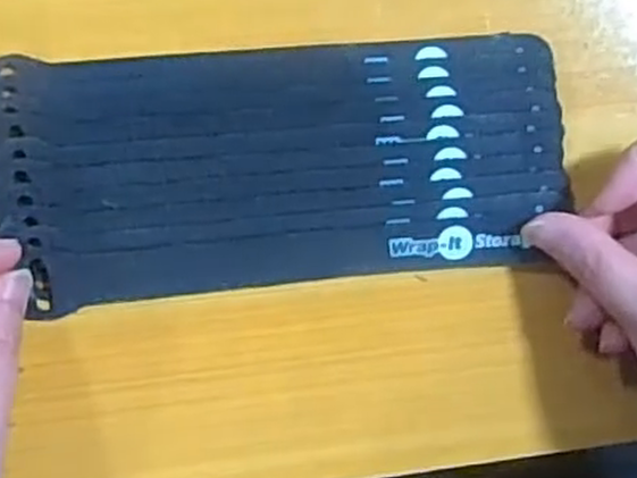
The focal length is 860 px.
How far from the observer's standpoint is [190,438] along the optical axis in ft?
1.052

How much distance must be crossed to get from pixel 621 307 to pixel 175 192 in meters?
0.159

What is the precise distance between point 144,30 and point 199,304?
0.328ft

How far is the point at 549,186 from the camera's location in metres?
0.311

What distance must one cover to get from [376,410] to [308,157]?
9.7 centimetres

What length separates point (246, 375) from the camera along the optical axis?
1.042 ft

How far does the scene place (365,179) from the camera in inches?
12.09

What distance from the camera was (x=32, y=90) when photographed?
0.300 metres

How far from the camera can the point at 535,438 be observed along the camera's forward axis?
0.323m

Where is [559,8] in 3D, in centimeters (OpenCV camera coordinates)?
(8.9, -8.6, 31.4)

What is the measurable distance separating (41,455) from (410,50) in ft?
0.642

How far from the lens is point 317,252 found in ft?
1.016

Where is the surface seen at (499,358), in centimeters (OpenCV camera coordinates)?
(6.8, 4.5, 32.0)

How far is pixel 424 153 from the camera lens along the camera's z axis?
0.307 m

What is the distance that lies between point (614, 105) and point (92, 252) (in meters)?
0.199

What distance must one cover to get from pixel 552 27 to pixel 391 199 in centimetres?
8.8

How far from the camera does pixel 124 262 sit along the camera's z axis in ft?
0.996

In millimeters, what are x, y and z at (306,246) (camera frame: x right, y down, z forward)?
(-4, 3, 310)
